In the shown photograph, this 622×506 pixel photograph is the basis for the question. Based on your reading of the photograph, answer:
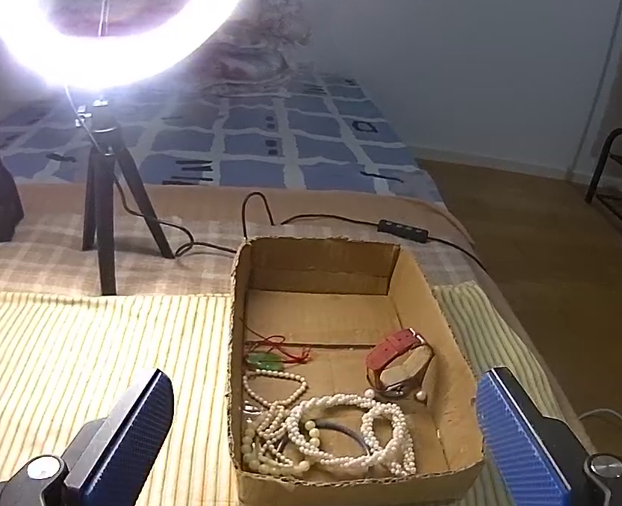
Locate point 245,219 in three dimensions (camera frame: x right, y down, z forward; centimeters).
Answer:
(-8.7, -4.4, 60.3)

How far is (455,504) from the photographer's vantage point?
29.3 cm

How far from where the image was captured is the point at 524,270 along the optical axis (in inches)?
49.23

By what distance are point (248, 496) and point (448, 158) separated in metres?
1.839

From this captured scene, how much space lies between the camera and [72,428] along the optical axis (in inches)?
12.09

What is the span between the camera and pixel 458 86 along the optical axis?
1716 millimetres

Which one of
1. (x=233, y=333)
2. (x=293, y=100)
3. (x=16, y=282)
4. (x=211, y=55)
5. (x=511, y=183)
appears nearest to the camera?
(x=233, y=333)

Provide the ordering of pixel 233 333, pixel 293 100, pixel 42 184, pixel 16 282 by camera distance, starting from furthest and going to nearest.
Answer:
pixel 293 100 > pixel 42 184 > pixel 16 282 > pixel 233 333

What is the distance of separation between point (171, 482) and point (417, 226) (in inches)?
19.35

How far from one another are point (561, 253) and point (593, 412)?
701 millimetres

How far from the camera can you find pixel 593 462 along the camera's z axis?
0.071 metres

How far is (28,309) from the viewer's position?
406 mm

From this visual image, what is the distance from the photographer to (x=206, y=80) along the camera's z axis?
115.7cm

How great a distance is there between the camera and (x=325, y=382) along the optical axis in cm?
38.3

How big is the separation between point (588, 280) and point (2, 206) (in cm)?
146.2

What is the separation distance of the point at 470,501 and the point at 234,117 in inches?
37.16

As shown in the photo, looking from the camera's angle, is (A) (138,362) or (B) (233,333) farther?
(A) (138,362)

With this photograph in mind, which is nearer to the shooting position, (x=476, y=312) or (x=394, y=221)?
(x=476, y=312)

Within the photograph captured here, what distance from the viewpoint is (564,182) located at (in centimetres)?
192.9

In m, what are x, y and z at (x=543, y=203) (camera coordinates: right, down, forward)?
(0.928, -0.197, 1.669)

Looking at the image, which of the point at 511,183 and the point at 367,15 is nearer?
the point at 367,15

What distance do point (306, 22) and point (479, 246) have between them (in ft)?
2.706

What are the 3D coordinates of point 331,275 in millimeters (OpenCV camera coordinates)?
(22, 23, 477)
